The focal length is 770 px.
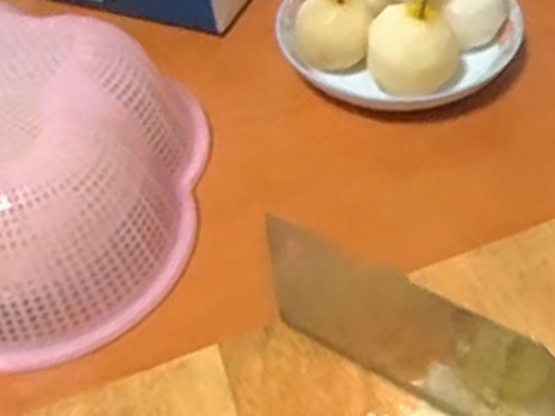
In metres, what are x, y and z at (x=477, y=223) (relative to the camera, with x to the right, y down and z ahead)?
(0.120, 0.009, 0.450)

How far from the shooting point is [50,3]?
633 millimetres

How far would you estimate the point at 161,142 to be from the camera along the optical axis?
1.554 ft

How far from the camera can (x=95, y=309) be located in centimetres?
42.6

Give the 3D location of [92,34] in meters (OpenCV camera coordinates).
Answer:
(-0.108, -0.104, 0.461)

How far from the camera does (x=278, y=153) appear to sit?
0.495 metres

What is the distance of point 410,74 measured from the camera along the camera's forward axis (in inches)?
18.72

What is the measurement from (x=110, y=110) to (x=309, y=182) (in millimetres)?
127

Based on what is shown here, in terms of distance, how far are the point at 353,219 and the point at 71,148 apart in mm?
165

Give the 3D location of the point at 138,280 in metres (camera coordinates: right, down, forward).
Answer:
(-0.073, 0.038, 0.435)

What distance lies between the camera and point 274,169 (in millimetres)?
489

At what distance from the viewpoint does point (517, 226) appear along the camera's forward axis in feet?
1.451

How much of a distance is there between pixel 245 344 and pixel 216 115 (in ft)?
0.636

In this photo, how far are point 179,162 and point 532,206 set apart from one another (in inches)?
8.51

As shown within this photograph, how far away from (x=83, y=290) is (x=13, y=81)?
12.0cm

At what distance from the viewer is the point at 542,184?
1.466 ft

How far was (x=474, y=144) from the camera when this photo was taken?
47.5 cm
